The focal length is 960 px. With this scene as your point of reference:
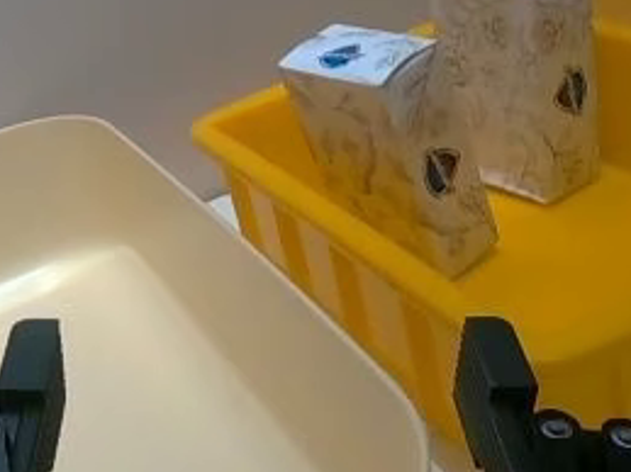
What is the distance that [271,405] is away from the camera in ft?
1.140

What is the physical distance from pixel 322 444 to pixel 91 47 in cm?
25.2

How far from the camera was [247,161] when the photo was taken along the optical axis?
38.4 cm

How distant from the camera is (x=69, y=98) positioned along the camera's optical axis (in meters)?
0.471

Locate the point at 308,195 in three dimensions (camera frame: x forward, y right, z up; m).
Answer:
(0.347, -0.003, 0.015)

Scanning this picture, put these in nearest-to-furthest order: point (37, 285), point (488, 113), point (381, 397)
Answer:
point (381, 397)
point (488, 113)
point (37, 285)

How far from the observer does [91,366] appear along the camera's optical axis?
0.407 metres

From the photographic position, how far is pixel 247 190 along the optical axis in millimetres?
403

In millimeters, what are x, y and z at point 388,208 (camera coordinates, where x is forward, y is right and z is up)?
(386, 28, 12)

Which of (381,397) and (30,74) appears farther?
(30,74)

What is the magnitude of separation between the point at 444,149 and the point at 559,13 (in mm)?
82

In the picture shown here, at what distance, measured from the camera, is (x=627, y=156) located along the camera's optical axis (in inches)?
17.30

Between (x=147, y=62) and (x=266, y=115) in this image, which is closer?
(x=266, y=115)

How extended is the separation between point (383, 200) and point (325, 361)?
0.414 feet

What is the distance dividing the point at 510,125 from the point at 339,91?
10.4cm

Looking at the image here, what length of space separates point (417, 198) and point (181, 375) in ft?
0.387

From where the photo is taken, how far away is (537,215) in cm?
43.3

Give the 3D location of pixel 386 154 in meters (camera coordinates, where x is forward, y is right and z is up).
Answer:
(0.365, 0.026, 0.031)

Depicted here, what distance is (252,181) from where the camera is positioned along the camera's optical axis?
0.377m

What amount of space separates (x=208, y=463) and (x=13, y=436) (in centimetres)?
19.2

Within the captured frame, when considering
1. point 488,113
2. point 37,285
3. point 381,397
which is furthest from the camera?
point 37,285

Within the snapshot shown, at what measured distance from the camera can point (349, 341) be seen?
0.818 feet
